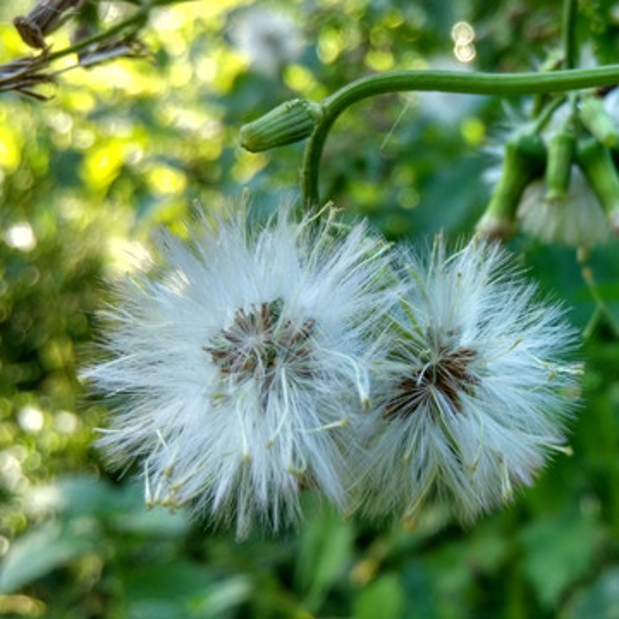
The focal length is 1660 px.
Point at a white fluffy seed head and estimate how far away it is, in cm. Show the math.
Location: (243, 363)
Endpoints: (160, 504), (329, 226)
Size in the image = √((329 − 160)² + (504 − 226)²) = 325 px
Real size ≈ 2.4 cm
Distance from the camera = focal length × real size ÷ size in the image = 1660 × 2.4 ÷ 325 = 12.3 cm
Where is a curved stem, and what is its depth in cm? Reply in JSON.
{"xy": [533, 88], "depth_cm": 12.4}
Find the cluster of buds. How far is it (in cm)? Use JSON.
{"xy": [595, 172], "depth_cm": 14.7}
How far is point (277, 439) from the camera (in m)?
0.12
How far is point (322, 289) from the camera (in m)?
0.12
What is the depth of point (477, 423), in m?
0.13
